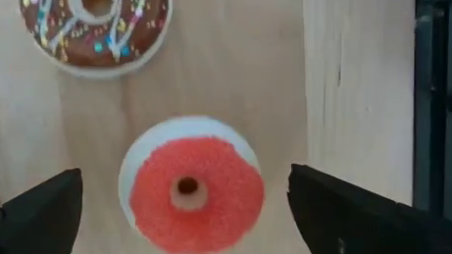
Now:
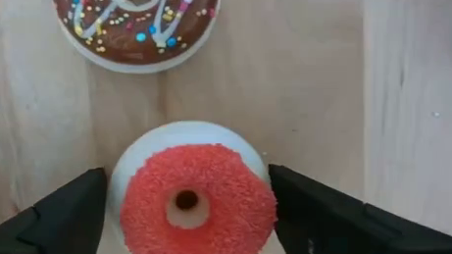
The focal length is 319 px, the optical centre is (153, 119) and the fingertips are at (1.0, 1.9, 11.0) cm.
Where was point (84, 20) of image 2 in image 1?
[48, 33]
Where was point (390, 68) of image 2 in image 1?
[328, 67]
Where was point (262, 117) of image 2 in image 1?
[215, 112]
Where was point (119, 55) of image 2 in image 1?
[81, 63]
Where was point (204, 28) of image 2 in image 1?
[155, 38]
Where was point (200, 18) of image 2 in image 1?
[150, 29]
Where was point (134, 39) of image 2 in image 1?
[93, 49]
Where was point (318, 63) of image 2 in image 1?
[263, 63]
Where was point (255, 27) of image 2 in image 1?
[206, 33]
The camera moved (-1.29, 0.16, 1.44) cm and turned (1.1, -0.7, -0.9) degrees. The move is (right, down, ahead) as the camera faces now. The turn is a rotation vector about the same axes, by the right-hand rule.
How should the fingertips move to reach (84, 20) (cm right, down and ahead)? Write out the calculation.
In image 1: (48, 33)
Lens distortion: small
Corrected for the turn = (48, 33) rotated by (-1.1, 0.7, 0.9) degrees = (54, 38)
Parallax in x = 54 - 84 = -30 px
Pixels from centre = 54 - 153 = -99 px
Depth = (focal length * move right - pixels from centre * move ahead) / parallax = (319 * (-1.29) - (-99) * 1.44) / (-30) = (-411.51 - (-142.56)) / (-30) = -268.95 / (-30) = 9.0 cm
Right of the camera = (x - centre x) * depth / focal length = (84 - 153) * 9.0 / 319 = -1.9 cm
Down from the camera = (y - centre y) * depth / focal length = (20 - 119) * 9.0 / 319 = -2.8 cm
From the fingertips = (right, down, depth) - fingertips = (-1.9, -2.8, 9.0) - (1.0, 1.9, 11.0) = (-2.9, -4.7, -2.0) cm
Between the fingers? no
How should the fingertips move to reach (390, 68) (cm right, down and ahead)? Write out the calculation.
In image 1: (328, 67)
Lens distortion: small
Corrected for the turn = (328, 67) rotated by (-1.1, 0.7, 0.9) degrees = (333, 76)
Parallax in x = 333 - 390 = -57 px
Pixels from centre = 333 - 153 = 180 px
Depth = (focal length * move right - pixels from centre * move ahead) / parallax = (319 * (-1.29) - 180 * 1.44) / (-57) = (-411.51 - 259.2) / (-57) = -670.71 / (-57) = 11.8 cm
Right of the camera = (x - centre x) * depth / focal length = (390 - 153) * 11.8 / 319 = 8.8 cm
Down from the camera = (y - centre y) * depth / focal length = (68 - 119) * 11.8 / 319 = -1.9 cm
From the fingertips = (right, down, depth) - fingertips = (8.8, -1.9, 11.8) - (1.0, 1.9, 11.0) = (7.8, -3.8, 0.8) cm
Between the fingers? no
